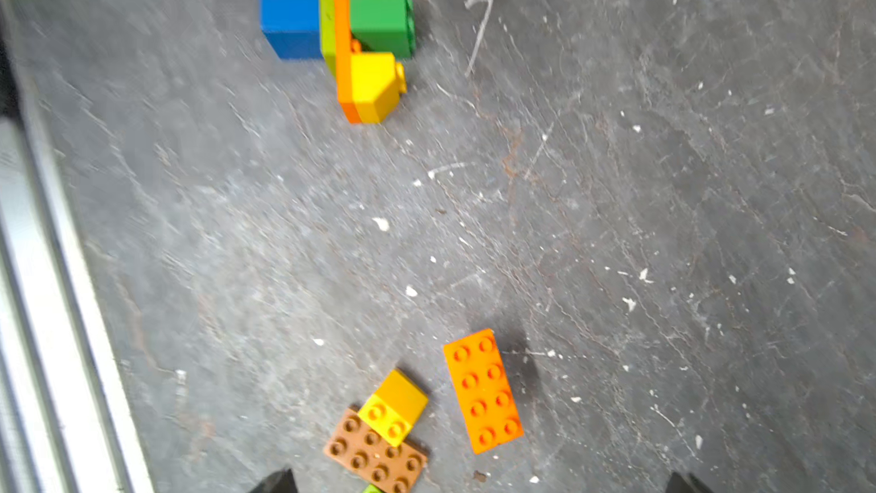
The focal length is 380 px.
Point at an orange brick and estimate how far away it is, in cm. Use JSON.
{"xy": [482, 391], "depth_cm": 23.6}
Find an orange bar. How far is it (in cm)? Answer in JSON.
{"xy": [342, 48], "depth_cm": 25.7}
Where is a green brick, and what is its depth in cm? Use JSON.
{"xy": [377, 18], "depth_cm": 26.1}
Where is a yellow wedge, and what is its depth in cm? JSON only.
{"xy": [392, 406], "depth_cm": 24.6}
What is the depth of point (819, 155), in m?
0.33
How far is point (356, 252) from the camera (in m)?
0.28
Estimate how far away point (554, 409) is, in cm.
28.6
